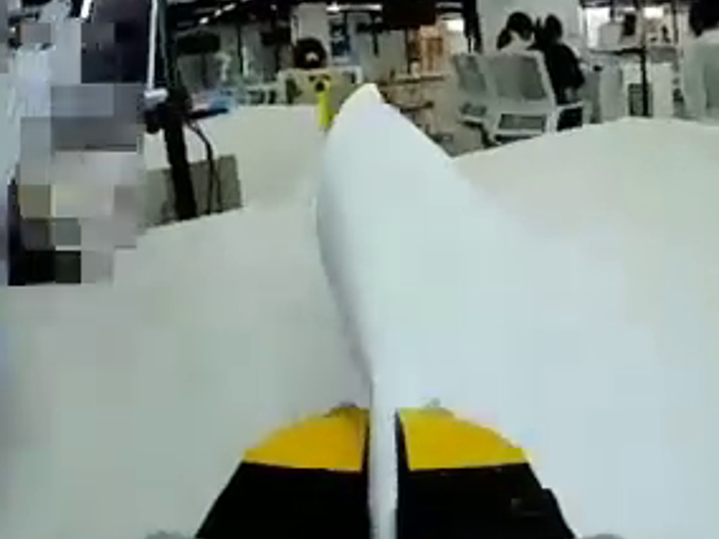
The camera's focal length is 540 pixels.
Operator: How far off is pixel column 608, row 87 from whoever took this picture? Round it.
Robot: 3.06 m
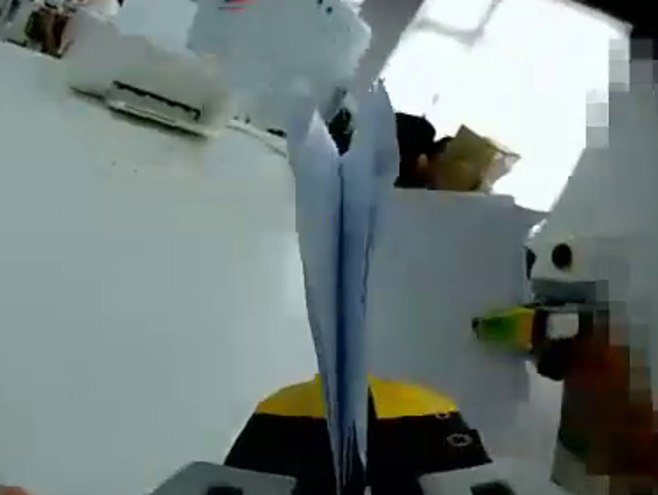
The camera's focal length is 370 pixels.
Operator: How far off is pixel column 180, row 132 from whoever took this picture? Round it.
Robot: 0.68 m
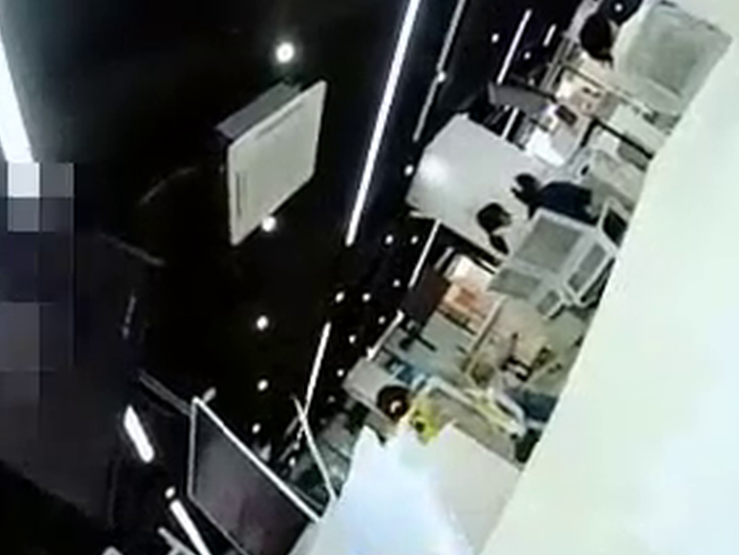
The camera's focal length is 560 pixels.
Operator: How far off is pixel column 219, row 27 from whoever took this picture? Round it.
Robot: 2.83 m
